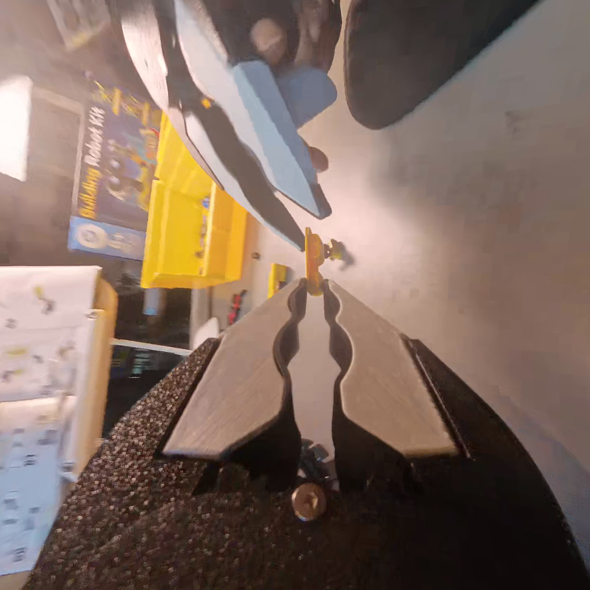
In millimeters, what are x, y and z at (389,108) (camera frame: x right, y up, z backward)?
(58, 111, -182)

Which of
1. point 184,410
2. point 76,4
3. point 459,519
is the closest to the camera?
point 459,519

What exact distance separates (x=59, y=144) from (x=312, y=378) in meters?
0.69

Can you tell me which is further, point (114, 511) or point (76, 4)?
point (76, 4)

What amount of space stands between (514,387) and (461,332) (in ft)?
0.10

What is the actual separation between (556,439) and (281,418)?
9.9cm

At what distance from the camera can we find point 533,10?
0.412 feet

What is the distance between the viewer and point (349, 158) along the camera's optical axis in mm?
228

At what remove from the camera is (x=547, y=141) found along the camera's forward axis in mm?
112

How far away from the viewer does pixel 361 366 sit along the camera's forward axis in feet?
0.27

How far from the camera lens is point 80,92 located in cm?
61.7

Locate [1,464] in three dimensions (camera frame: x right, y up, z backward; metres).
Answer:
(-0.330, -0.195, -0.352)

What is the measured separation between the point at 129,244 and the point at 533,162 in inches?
26.47

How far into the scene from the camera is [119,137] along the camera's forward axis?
616 millimetres

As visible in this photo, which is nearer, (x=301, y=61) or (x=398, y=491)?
(x=398, y=491)

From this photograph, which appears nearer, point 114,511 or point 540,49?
point 114,511

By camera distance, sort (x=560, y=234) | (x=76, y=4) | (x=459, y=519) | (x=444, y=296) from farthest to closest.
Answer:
1. (x=76, y=4)
2. (x=444, y=296)
3. (x=560, y=234)
4. (x=459, y=519)

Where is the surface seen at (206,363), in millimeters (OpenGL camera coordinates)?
(-25, -20, -87)

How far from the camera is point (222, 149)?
0.17 metres

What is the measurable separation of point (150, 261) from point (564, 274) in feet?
2.07

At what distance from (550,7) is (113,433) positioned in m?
0.21

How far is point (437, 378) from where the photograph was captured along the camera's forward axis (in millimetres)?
78

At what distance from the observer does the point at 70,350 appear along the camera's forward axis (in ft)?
1.37
